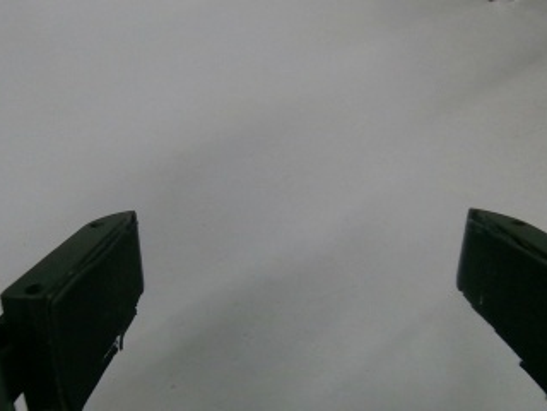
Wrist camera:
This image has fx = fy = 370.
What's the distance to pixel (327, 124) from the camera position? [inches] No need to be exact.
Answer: 7
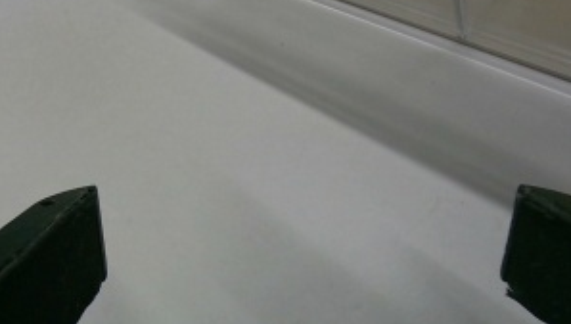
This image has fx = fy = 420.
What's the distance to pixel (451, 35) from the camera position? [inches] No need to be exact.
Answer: 7
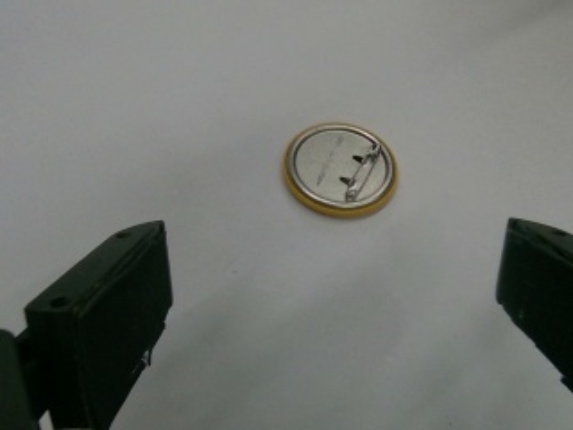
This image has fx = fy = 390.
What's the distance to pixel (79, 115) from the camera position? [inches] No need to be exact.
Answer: 7
